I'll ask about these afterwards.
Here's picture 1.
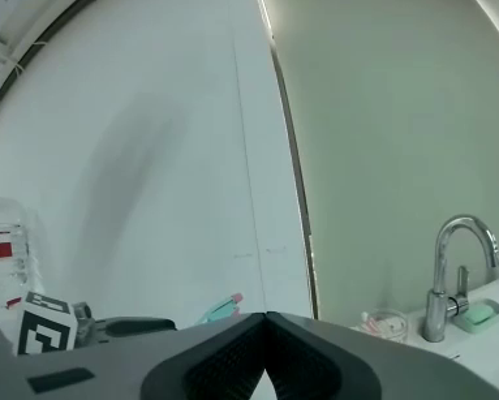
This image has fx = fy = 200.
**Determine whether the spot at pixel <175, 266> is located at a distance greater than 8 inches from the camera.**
Yes

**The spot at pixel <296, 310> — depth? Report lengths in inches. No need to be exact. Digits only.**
14

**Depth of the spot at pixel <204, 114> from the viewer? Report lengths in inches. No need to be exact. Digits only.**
18

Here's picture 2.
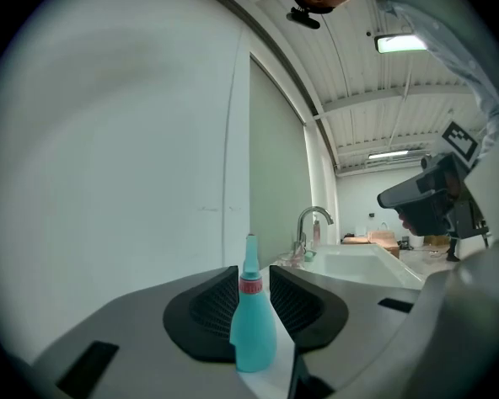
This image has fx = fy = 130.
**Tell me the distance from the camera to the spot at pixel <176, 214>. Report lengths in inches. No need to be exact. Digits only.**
8

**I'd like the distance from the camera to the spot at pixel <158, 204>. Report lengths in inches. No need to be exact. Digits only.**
7

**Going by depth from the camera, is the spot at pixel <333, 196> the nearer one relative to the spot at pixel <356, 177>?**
Yes

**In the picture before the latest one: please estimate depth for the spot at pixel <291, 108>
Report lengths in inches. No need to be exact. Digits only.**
24

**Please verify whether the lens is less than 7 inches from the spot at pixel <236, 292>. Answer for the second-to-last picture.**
No

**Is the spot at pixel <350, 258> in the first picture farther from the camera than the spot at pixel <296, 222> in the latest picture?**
No

